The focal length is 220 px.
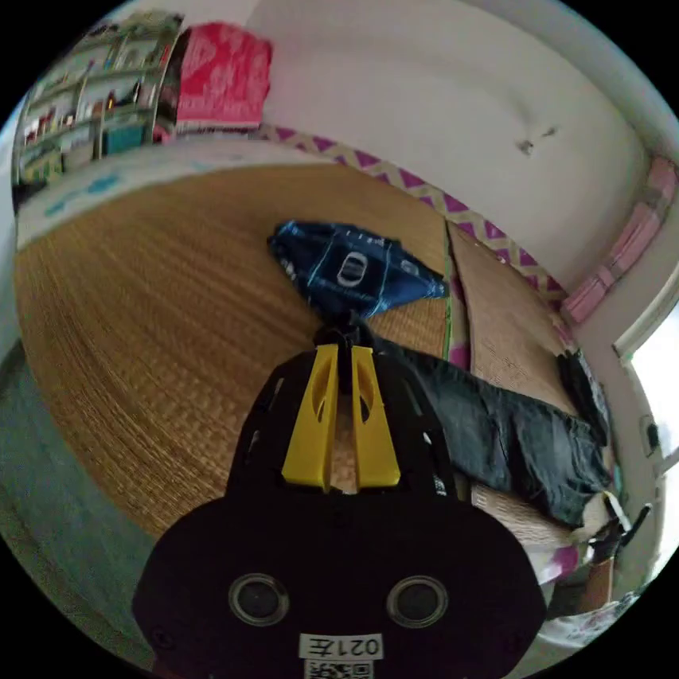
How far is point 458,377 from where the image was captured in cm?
37.2

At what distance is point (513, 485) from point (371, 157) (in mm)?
2252

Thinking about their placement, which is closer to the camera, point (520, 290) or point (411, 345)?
point (411, 345)

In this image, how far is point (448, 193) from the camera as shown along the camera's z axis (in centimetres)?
155.7

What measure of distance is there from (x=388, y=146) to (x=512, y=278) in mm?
1461

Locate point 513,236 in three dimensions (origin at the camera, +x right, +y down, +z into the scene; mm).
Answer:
(1576, -947, 1545)

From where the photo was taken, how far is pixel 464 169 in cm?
137.7

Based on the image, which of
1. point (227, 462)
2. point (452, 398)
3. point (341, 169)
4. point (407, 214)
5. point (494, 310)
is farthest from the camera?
point (341, 169)

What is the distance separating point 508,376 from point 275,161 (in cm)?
150.9

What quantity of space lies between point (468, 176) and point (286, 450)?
2222 mm

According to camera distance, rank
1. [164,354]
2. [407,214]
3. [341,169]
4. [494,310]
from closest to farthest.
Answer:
[164,354] < [494,310] < [407,214] < [341,169]

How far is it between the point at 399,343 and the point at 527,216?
84.71 inches

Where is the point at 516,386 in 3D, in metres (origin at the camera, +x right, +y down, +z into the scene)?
(0.452, 0.119, 0.461)

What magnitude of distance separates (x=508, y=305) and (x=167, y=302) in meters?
1.165

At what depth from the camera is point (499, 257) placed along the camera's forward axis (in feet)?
5.039

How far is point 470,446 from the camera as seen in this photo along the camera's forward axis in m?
0.293

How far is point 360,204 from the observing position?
0.890 metres

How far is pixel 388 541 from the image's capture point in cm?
3.9

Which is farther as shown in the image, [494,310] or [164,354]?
[494,310]

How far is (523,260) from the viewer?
162.5cm

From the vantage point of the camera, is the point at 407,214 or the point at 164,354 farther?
the point at 407,214

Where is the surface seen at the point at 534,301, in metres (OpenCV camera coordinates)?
(1.390, -0.282, 1.225)

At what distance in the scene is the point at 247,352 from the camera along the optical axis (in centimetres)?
27.1
